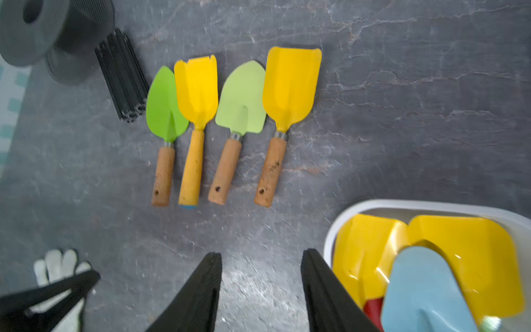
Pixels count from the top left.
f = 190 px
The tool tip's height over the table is 15.0 centimeters.
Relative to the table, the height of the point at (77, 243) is 0.0 centimeters.
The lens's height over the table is 24.6 centimeters.
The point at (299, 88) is 1.6 centimeters above the table.
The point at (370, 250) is 2.2 centimeters above the table.
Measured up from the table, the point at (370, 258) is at 2.0 centimeters.
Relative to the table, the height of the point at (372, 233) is 2.8 centimeters.
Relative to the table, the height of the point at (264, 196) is 3.1 centimeters.
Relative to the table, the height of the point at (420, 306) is 1.9 centimeters.
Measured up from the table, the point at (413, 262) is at 2.4 centimeters.
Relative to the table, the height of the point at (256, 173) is 0.0 centimeters.
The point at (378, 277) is 1.7 centimeters above the table.
